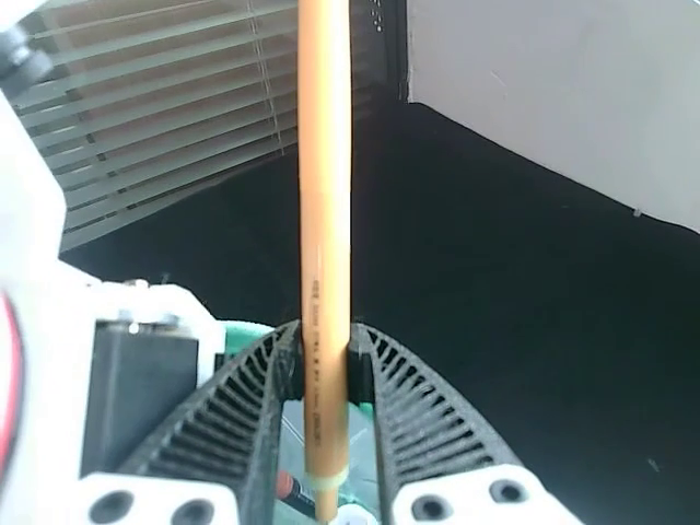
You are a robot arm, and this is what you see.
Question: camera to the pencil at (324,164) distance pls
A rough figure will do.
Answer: 5 in

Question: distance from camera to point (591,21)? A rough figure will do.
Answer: 21 in

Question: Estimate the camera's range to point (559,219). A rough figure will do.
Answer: 22 in

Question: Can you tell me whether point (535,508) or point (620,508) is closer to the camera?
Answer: point (535,508)

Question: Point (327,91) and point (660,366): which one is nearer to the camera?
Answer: point (327,91)

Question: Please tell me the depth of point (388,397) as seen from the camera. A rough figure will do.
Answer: 4 in

